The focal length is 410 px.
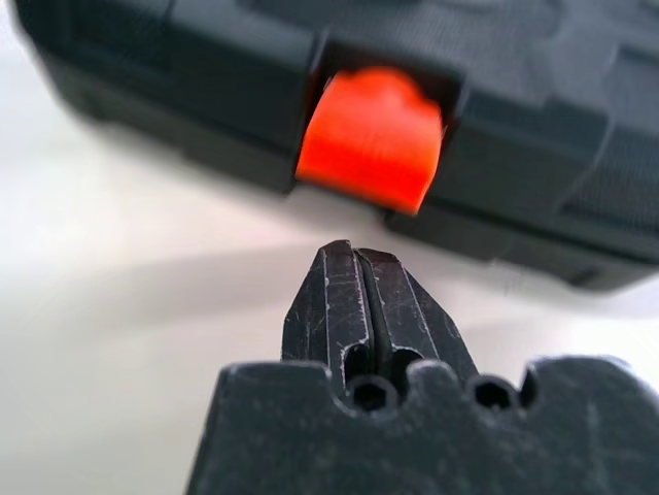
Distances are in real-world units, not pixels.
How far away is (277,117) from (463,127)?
0.162 ft

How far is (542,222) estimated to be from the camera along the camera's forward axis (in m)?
0.125

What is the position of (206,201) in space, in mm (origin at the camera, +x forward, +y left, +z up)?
(139, 40, 15)

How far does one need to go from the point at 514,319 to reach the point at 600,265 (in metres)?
0.034

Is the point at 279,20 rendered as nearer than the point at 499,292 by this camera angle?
Yes

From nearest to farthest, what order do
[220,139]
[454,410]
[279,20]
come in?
[454,410], [279,20], [220,139]

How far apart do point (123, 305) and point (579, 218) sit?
138 millimetres

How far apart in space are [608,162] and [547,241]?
0.104 feet

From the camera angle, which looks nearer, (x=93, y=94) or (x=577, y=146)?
(x=577, y=146)

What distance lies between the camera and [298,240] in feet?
0.450

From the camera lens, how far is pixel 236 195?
0.469 feet

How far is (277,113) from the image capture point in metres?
0.111

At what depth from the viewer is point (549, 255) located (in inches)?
5.34

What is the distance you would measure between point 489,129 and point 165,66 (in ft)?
0.287

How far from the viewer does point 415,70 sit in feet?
0.333

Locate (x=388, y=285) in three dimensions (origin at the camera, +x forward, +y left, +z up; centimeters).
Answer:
(7.8, -1.3, -0.8)

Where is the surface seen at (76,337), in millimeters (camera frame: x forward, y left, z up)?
(107, 66, -25)

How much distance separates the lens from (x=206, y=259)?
12.7 centimetres

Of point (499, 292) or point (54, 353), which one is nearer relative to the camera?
point (54, 353)

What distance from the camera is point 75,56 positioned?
0.380 feet

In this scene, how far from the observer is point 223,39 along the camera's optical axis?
0.324ft

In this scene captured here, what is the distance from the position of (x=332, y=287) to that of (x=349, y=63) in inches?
2.37

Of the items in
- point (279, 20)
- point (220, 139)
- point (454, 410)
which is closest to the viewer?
point (454, 410)
